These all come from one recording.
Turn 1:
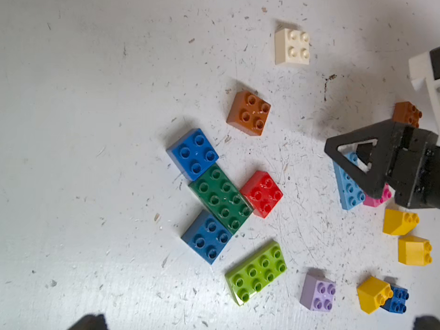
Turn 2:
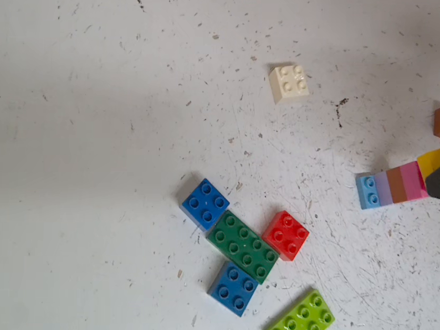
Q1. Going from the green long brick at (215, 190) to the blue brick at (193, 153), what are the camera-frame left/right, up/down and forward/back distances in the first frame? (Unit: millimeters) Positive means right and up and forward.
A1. [-16, 32, -19]

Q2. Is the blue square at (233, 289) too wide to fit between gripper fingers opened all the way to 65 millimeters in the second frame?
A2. no

